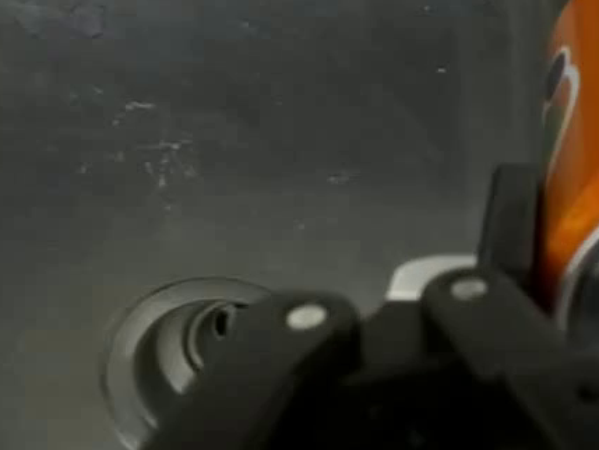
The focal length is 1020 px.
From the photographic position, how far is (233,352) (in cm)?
11.7

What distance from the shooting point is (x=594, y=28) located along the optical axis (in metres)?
0.176

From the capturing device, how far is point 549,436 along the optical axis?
0.090m

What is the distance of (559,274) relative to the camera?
13.2 cm

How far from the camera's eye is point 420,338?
124 millimetres
